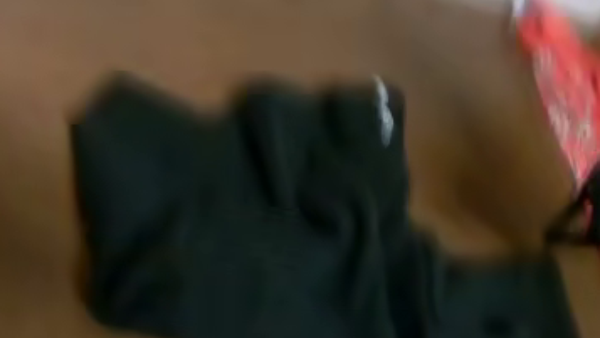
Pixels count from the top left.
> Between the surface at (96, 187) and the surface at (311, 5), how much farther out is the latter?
9.7 inches
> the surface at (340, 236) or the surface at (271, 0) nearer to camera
The surface at (340, 236)
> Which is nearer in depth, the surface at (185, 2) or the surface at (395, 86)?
The surface at (185, 2)
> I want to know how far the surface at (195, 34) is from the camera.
19.3 inches
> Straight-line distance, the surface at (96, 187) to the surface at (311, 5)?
13.4 inches
